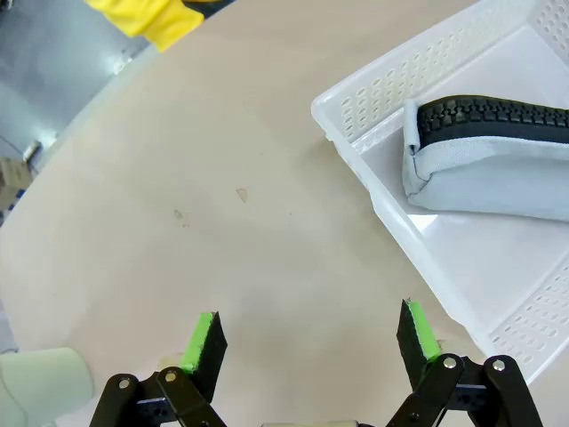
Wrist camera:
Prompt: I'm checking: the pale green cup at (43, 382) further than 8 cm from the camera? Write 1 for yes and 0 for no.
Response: 1

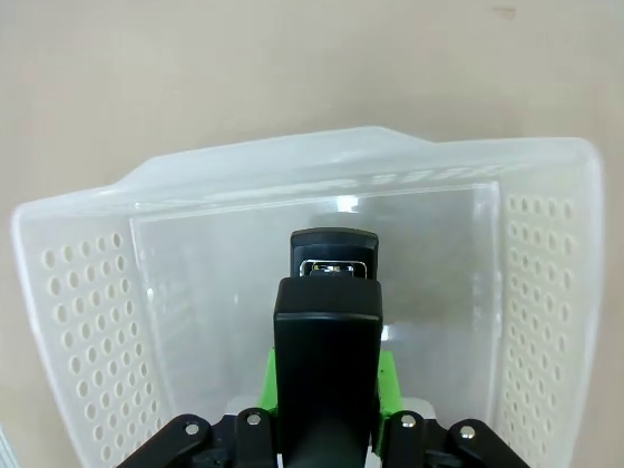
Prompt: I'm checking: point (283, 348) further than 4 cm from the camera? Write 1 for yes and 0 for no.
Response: 1

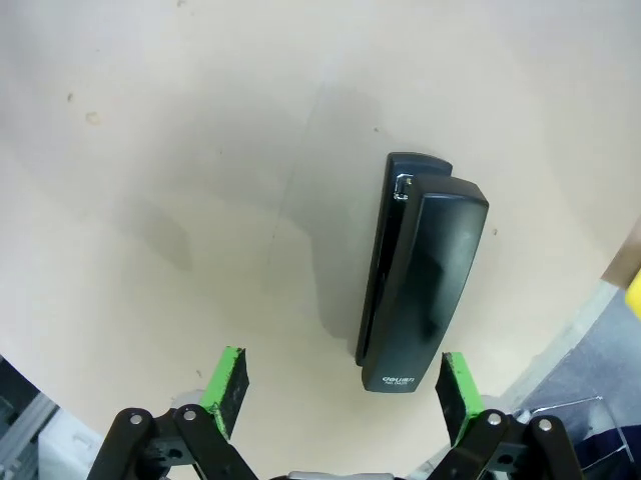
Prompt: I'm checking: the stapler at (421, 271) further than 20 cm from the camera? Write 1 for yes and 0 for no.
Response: 0

